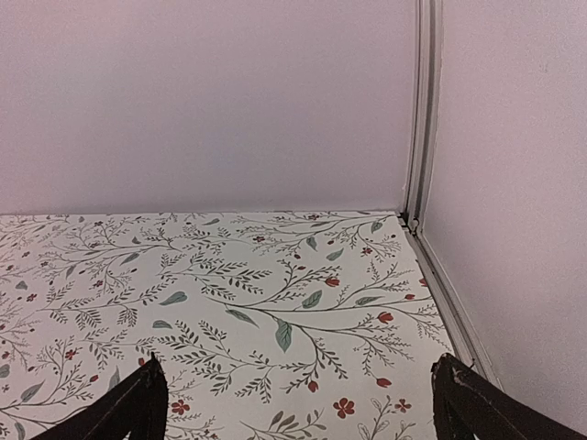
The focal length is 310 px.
**Please determine how far apart the surface at (260,149) and the surface at (365,401) are. No need to be exact.**
~37 cm

**Give me the depth of the surface at (365,401). No need to be exact.**
~21 cm

**How much farther than the surface at (74,399) is the surface at (260,149) from the camera? No need to be exact.**
~27 cm

